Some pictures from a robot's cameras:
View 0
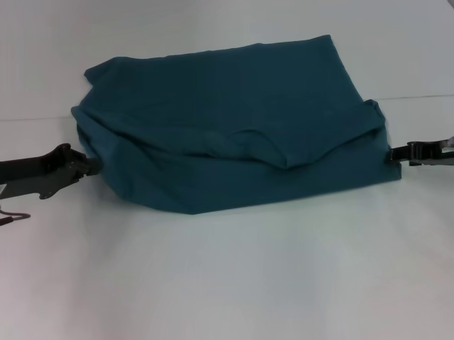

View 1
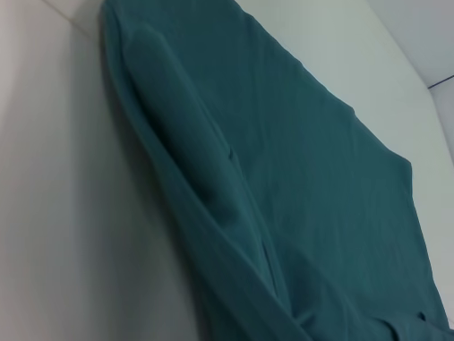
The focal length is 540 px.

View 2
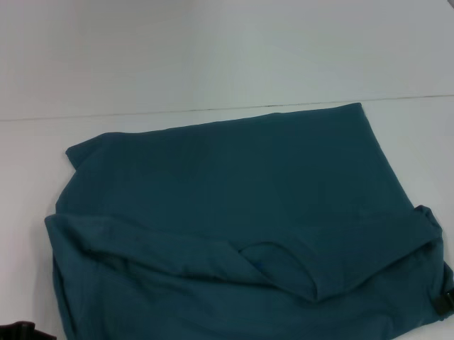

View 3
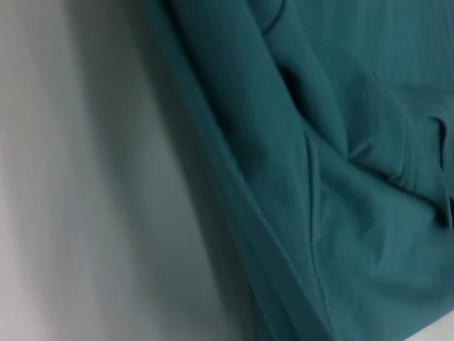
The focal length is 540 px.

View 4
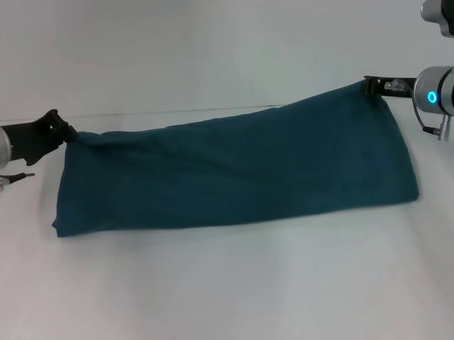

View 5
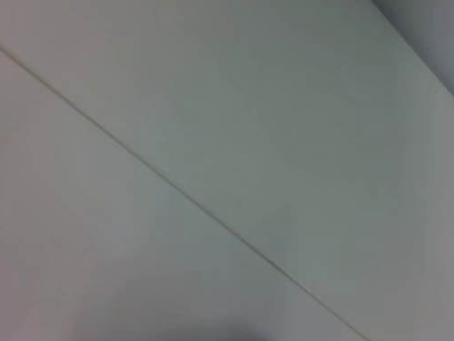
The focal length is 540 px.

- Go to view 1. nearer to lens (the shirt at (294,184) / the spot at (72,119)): the spot at (72,119)
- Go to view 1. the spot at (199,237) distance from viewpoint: 28.6 cm
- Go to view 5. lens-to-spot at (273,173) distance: 38.5 cm
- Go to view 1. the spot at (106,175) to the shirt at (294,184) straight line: 20.4 cm
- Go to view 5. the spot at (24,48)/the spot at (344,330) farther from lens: the spot at (344,330)
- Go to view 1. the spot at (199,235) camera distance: 28.6 cm
